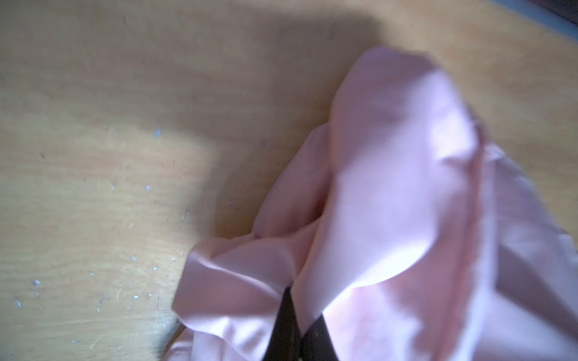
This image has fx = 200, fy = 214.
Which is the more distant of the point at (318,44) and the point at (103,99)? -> the point at (318,44)
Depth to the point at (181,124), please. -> 16.7 cm
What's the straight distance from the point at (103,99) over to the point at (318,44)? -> 18.3 cm
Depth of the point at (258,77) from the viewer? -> 18.0 cm
